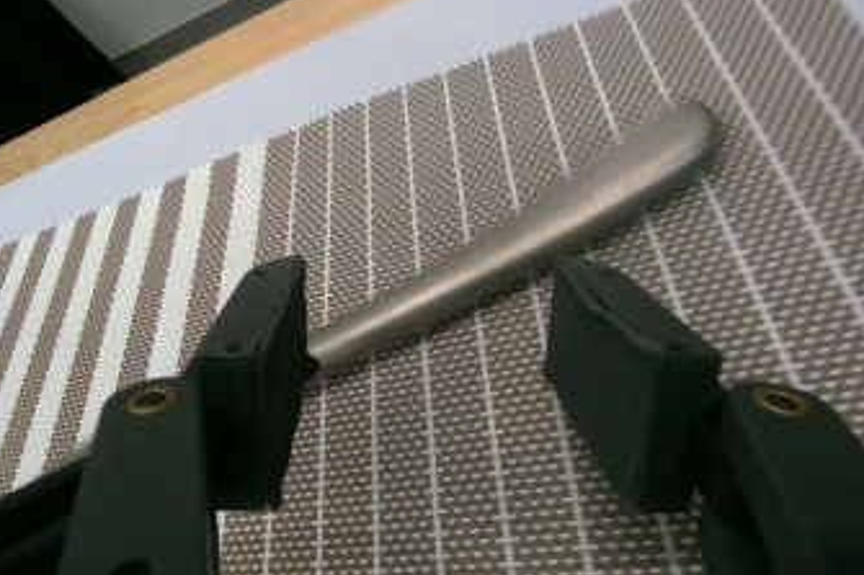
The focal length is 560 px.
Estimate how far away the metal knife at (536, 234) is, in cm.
12.2
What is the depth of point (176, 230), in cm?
19.0
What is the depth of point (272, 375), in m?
0.077
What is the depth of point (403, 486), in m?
0.113
